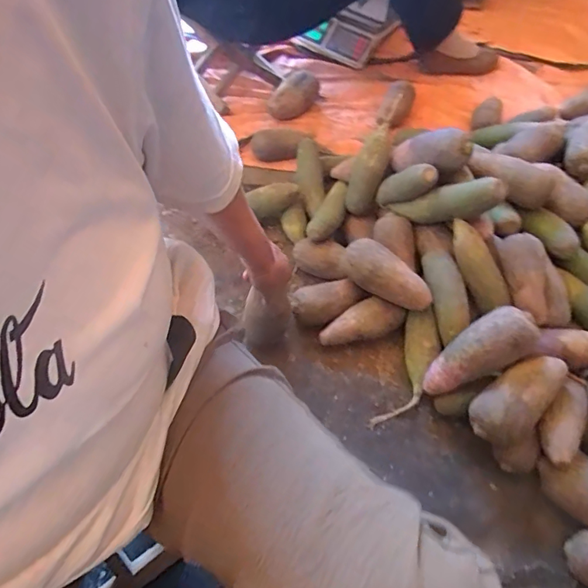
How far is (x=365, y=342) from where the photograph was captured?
832mm

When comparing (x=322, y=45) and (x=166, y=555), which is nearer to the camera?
(x=166, y=555)

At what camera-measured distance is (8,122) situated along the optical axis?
181 millimetres

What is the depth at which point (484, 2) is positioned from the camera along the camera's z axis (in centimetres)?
135.0

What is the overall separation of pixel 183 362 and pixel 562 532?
0.626m

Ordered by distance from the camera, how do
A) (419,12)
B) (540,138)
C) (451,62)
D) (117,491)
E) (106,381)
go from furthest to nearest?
(451,62) > (419,12) > (540,138) > (117,491) > (106,381)

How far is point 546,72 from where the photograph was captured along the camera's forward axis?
127.8 cm

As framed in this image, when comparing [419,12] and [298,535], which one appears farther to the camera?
[419,12]

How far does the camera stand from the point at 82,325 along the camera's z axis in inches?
9.36

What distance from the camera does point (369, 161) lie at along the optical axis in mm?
846

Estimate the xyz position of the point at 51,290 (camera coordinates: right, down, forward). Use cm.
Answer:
(-11.5, -0.2, 22.2)

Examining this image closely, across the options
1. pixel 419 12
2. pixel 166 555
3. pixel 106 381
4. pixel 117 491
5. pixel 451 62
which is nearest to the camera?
pixel 106 381

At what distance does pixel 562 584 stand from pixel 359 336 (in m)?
0.447

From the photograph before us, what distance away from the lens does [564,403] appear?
68.5 cm

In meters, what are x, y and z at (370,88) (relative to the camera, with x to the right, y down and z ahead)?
(0.198, -0.533, 1.210)

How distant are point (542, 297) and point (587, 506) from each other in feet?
0.983

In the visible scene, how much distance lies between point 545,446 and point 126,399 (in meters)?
0.624

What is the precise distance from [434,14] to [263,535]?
1.120 metres

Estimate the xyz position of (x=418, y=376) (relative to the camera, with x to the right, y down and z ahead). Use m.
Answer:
(0.210, 0.139, 0.786)

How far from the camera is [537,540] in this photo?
666 millimetres

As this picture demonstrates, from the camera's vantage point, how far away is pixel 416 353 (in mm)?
797

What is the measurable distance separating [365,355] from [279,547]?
22.30 inches
